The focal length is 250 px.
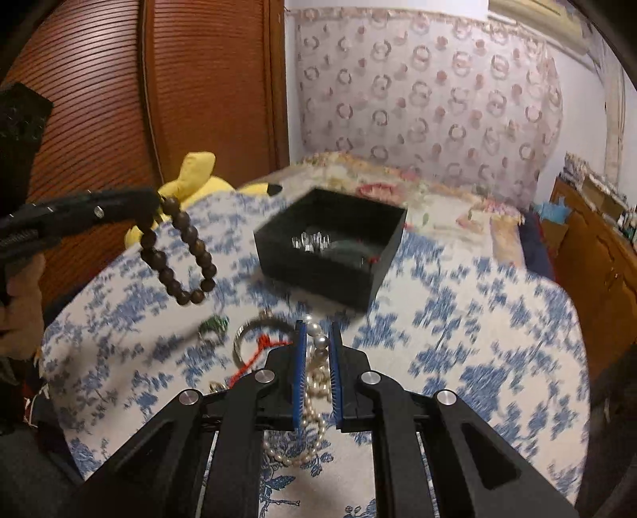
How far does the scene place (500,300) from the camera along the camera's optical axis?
23.0cm

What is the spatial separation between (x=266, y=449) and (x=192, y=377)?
0.303 feet

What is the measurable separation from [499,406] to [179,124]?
114.3cm

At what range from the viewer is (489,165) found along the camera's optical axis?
1.489 metres

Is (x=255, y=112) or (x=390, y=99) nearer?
(x=255, y=112)

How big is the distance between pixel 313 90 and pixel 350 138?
1.891 feet

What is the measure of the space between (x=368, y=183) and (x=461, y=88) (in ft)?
4.071

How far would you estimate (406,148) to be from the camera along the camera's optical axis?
1.782 m

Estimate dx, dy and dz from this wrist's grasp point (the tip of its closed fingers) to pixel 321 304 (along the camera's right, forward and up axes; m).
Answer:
(0.003, 0.114, 0.001)

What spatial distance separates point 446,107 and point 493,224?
1.171m

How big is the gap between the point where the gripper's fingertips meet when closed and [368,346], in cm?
9.3

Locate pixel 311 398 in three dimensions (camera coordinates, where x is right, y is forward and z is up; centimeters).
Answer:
(-0.4, 17.2, -10.0)

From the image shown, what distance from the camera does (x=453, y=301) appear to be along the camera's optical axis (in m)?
0.236

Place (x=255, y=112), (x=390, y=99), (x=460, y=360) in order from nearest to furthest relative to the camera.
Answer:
(x=460, y=360)
(x=255, y=112)
(x=390, y=99)

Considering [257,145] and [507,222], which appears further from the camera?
[257,145]

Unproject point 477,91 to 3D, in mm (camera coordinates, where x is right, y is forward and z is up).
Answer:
(1210, 1185, 1342)

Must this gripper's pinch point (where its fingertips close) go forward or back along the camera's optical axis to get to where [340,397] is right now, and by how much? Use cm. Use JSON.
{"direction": "back", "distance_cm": 5.7}

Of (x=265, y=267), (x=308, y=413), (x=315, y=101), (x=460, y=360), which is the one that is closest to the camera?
(x=308, y=413)

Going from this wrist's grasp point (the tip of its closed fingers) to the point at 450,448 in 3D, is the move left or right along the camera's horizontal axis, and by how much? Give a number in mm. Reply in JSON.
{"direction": "right", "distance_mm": 34}

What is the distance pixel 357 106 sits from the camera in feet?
5.739

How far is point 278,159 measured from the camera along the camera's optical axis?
1.378 metres

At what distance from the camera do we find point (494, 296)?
0.235 m

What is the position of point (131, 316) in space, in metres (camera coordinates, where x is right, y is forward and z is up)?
(-0.223, 0.230, -0.057)

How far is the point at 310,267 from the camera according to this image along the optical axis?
0.748 ft

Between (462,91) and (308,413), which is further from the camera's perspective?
(462,91)

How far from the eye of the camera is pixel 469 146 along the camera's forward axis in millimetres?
1497

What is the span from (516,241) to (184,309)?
1188 mm
